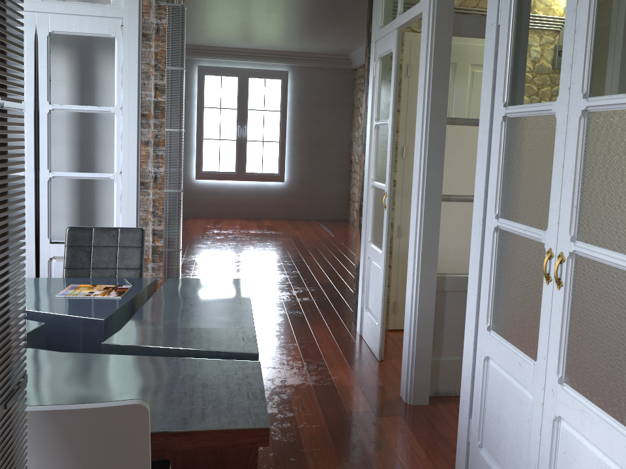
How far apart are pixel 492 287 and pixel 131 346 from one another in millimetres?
1415

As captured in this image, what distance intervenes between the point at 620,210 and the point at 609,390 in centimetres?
50

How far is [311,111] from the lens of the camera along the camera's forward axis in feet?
34.0

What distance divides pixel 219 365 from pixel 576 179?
1.33 m

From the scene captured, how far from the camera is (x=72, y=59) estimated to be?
155 inches

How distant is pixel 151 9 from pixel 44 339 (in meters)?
2.22

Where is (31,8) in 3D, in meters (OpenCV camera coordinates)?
(-1.74, -1.40, 3.52)

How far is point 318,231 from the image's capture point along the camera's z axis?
9.33 m

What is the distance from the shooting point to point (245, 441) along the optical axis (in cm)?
164

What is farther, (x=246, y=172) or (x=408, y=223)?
(x=246, y=172)

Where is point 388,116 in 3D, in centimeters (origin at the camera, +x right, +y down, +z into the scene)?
(50, -79, 378)

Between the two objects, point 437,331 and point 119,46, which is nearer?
point 437,331

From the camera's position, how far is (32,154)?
3.67 m

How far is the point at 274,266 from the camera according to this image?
6686 millimetres

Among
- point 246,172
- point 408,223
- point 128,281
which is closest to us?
point 128,281

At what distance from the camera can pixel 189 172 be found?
33.6 feet

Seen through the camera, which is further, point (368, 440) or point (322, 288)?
point (322, 288)

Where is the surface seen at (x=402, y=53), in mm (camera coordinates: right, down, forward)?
(670, -1352, 4235)

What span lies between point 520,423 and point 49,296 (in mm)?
2160

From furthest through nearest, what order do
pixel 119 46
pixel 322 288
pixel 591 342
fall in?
pixel 322 288 → pixel 119 46 → pixel 591 342

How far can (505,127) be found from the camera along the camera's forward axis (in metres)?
2.20

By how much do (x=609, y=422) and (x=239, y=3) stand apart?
20.0ft

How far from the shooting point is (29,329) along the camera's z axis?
91.8 inches
